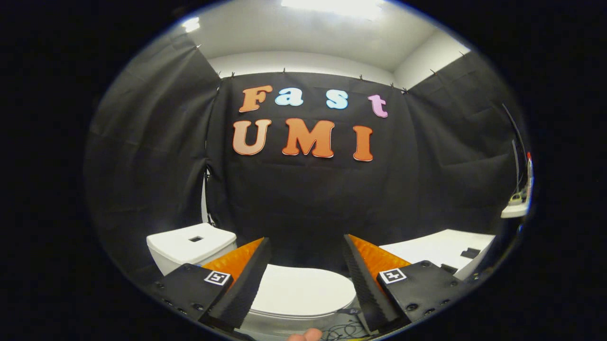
Looking through the camera, pixel [357, 105] is about 1.163 m away.
The picture puts pixel [265, 167] at a depth of 1.138 m.
From the lens, pixel [400, 126] is about 1.172 m away.
